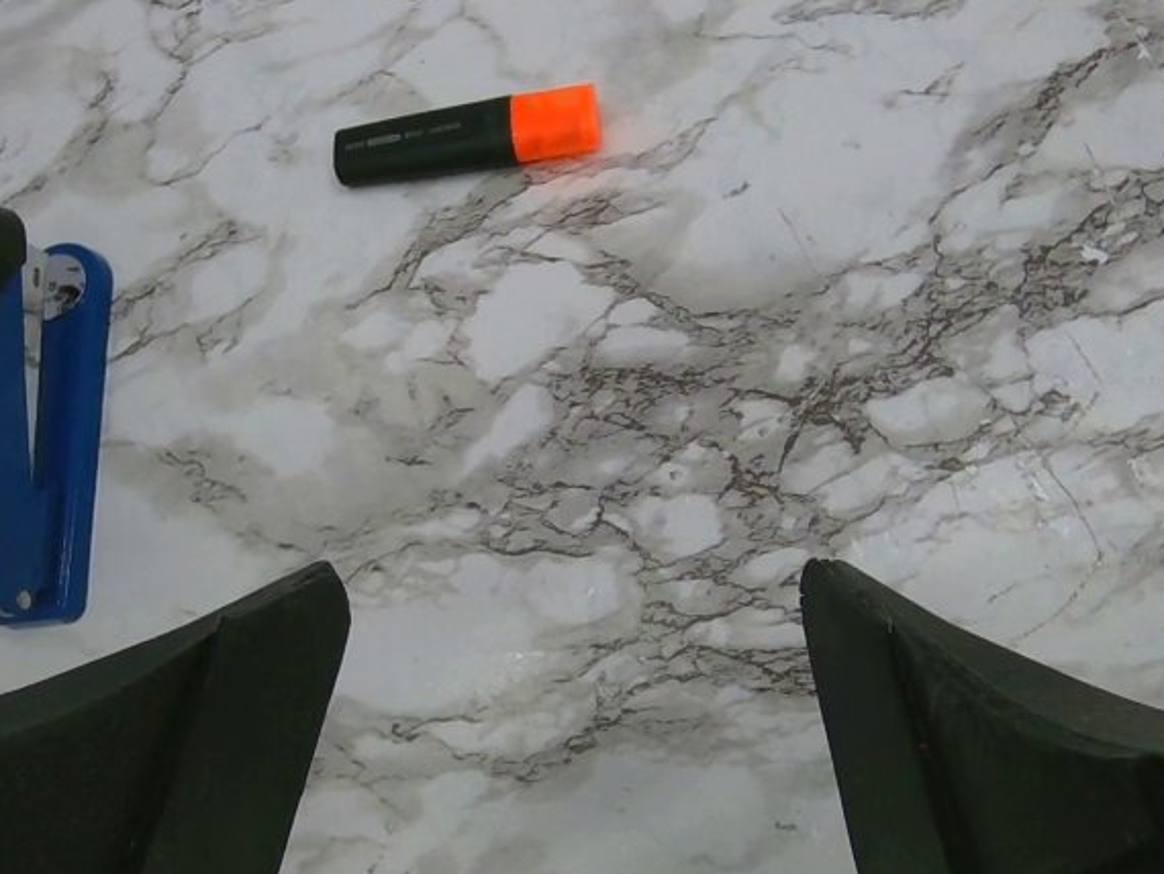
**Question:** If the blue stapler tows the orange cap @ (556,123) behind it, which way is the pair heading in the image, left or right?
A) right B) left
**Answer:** B)

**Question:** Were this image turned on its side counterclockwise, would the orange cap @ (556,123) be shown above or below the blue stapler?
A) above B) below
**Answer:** A)

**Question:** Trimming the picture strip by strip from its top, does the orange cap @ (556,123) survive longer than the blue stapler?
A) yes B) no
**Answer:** B)

